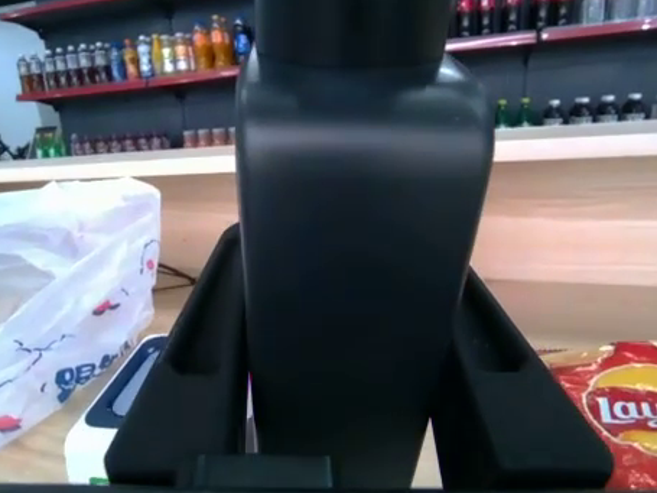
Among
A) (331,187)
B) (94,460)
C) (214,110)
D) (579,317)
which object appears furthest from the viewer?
(214,110)

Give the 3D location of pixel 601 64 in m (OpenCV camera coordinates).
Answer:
(0.912, -0.610, 1.653)

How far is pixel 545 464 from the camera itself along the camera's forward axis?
67 mm

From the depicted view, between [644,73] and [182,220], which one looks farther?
[644,73]

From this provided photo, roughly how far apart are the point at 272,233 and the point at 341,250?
10 mm

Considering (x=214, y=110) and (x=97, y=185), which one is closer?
(x=97, y=185)

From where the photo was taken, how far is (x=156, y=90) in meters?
2.02

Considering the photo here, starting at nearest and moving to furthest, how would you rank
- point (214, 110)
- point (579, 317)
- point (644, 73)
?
point (579, 317) < point (644, 73) < point (214, 110)

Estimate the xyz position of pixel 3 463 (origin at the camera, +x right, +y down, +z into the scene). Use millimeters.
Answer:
(-231, 155, 322)

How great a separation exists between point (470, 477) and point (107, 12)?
2.25 meters

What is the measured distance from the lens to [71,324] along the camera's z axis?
0.37 metres

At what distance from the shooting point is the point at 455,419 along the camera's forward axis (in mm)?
84

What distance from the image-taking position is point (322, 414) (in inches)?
3.57

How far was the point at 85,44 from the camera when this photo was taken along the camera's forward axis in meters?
1.95

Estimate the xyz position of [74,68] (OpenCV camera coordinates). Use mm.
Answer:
(-1034, -724, 1868)

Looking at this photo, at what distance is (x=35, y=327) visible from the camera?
1.129 feet

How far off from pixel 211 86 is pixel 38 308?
1.80 metres

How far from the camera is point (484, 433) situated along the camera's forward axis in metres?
0.07

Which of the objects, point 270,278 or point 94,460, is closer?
point 270,278

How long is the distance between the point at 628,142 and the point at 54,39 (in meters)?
2.29

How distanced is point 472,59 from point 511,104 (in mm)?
215

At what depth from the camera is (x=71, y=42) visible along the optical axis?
196.0 cm

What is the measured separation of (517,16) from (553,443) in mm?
1818
